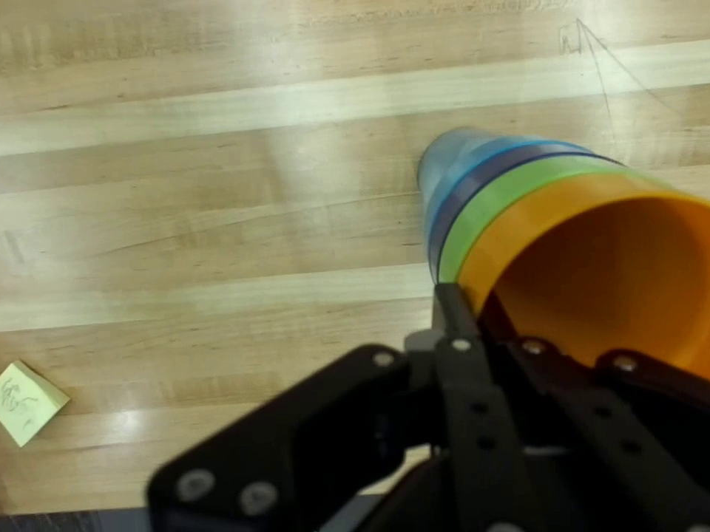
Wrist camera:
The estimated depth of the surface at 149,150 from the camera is 37.8 cm.
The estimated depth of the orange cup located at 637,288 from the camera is 20.9 cm.
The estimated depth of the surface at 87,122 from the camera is 37.4 cm.
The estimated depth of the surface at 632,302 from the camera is 21.0 cm.
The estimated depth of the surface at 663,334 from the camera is 20.0 cm.
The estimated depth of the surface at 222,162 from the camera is 37.8 cm.
